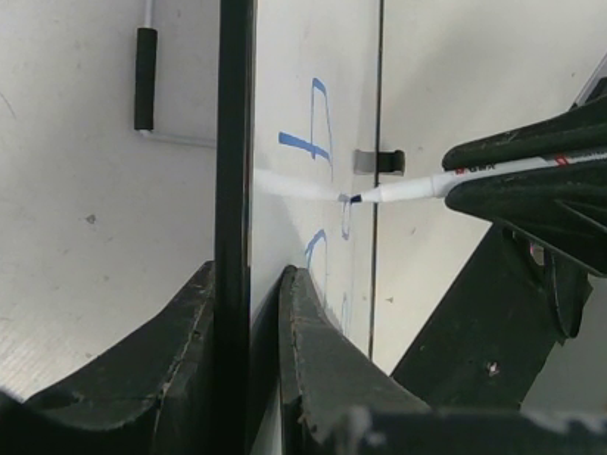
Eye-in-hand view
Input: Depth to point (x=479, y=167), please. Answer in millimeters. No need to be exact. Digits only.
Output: 245
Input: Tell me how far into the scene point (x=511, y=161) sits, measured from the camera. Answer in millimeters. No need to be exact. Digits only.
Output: 241
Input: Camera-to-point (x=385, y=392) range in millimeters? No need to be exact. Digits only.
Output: 82
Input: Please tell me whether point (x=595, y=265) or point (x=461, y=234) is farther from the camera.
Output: point (x=461, y=234)
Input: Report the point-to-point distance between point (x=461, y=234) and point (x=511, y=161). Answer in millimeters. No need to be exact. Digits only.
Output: 238
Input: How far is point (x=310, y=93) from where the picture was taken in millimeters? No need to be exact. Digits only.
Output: 166
